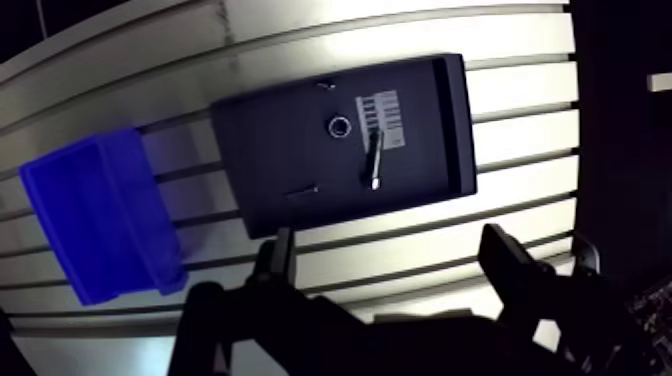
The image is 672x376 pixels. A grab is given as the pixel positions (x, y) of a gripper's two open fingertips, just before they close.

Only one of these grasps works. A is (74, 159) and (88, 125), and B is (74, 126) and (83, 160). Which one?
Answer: B

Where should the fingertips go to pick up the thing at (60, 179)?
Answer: [[71, 116], [82, 172]]

